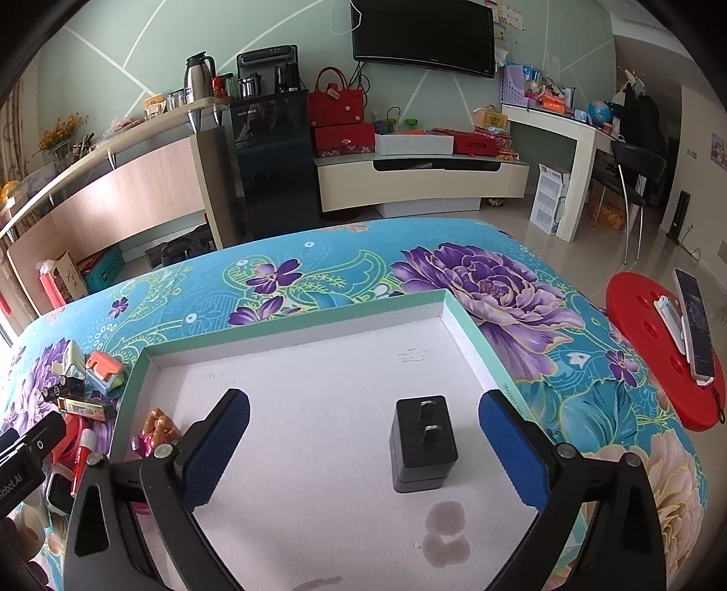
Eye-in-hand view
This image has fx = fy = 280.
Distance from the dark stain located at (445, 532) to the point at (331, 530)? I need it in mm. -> 68mm
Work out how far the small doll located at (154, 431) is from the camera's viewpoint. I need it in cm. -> 14.9cm
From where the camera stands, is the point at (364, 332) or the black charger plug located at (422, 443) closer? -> the black charger plug located at (422, 443)
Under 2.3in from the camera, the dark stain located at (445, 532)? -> no
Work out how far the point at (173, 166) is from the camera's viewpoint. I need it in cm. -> 99.3cm
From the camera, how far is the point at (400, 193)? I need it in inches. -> 51.9in
